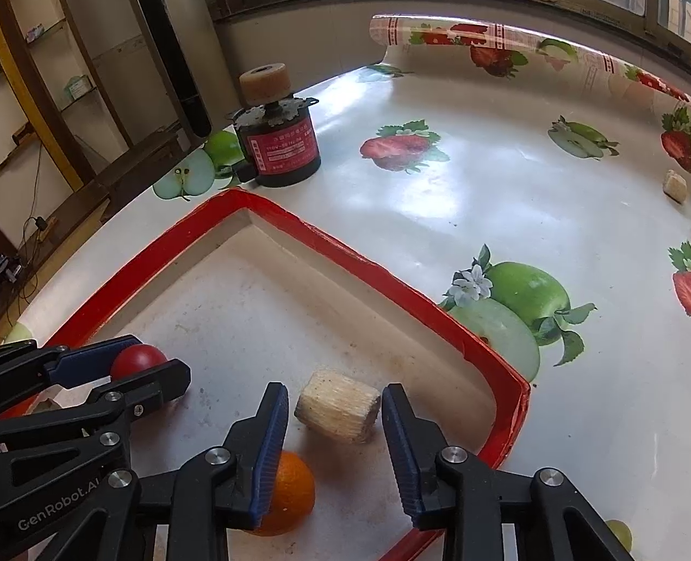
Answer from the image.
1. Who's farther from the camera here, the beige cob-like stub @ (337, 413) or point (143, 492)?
the beige cob-like stub @ (337, 413)
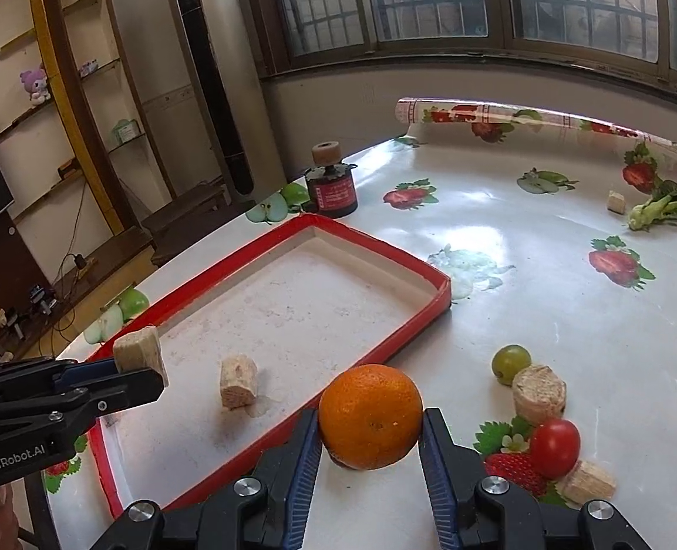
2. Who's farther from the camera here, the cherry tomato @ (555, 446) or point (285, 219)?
point (285, 219)
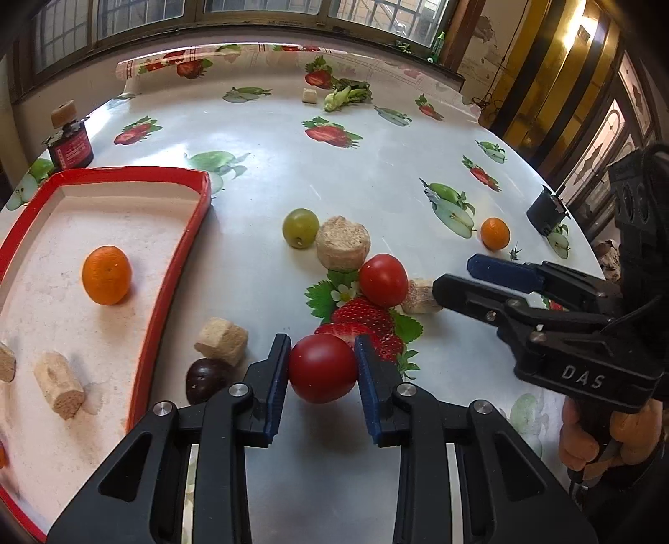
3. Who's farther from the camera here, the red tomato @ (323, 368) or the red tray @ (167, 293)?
the red tray
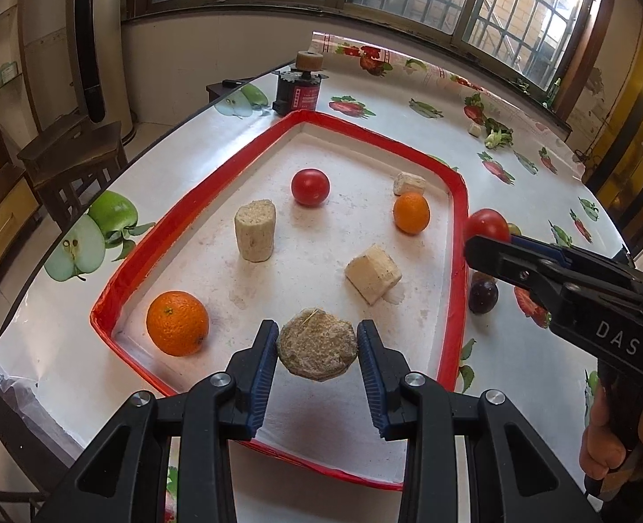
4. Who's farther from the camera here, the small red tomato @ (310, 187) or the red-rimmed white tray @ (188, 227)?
the small red tomato
